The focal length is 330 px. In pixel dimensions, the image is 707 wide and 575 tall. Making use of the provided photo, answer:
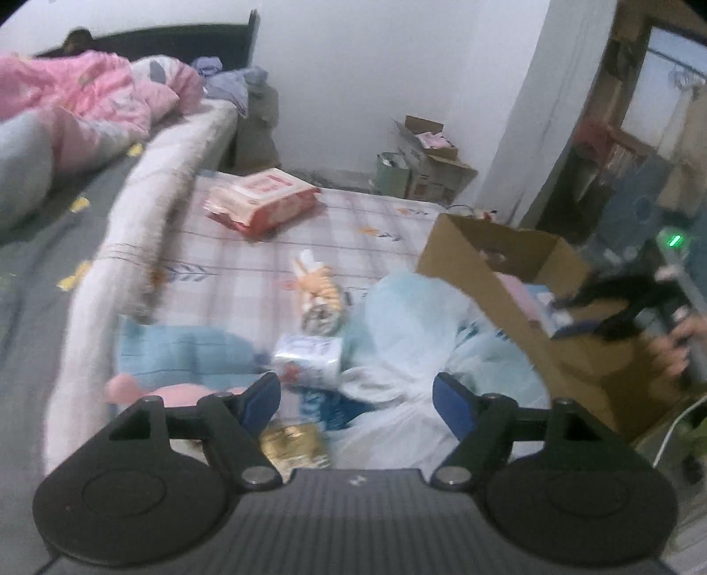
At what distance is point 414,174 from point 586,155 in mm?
1147

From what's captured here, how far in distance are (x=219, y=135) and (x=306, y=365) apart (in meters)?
0.854

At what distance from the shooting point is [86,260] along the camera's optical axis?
286 millimetres

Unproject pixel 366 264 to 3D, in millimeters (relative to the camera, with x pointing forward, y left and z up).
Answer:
(497, -13, 55)

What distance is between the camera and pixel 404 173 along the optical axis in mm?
1742

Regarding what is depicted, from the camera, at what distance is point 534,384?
243 millimetres

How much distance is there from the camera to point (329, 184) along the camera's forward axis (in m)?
1.820

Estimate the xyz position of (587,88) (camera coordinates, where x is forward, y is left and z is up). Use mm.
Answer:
(1075, -1146, 1056)

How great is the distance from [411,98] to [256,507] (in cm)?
213.9

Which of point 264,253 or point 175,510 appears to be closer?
point 175,510

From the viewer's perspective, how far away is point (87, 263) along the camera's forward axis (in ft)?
0.919

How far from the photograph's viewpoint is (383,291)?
32.0 centimetres

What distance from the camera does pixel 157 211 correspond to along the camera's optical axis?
37.2 centimetres

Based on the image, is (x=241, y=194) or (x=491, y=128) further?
(x=491, y=128)

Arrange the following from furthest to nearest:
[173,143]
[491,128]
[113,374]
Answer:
[491,128], [173,143], [113,374]

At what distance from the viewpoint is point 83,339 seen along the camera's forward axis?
0.211 meters

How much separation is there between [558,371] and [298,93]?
1.910 metres

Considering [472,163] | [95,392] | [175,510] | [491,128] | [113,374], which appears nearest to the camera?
[175,510]

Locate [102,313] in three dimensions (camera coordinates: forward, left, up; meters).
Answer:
(0.242, 0.241, -0.012)

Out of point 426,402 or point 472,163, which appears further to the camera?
point 472,163

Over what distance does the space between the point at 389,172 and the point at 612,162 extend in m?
1.847

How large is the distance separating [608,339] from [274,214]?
51.4 cm

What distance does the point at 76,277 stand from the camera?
26.1 centimetres
